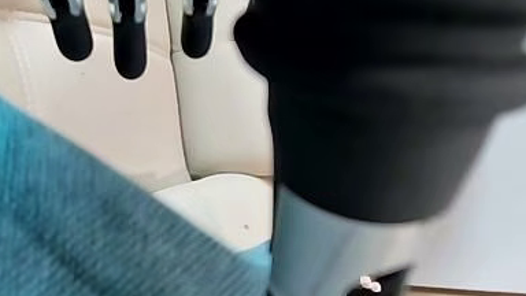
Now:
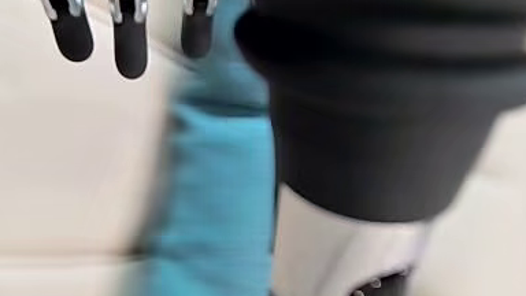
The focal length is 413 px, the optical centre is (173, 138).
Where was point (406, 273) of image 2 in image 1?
on the gripper
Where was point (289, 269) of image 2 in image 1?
on the gripper
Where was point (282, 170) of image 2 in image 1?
on the gripper
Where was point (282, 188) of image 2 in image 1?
on the gripper
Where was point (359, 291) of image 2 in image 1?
on the gripper
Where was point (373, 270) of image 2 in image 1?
on the gripper
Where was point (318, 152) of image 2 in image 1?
on the gripper
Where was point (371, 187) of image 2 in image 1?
on the gripper
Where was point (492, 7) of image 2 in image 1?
on the gripper
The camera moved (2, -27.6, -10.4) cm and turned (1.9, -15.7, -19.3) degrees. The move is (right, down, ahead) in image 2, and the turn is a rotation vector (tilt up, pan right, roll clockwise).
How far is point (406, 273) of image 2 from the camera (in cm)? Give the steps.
Match in image 1: it moves with the camera, so can't triangulate
Depth by eye ≈ 7.2 cm
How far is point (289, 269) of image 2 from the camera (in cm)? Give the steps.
Match in image 1: it moves with the camera, so can't triangulate
Depth by eye ≈ 7.6 cm
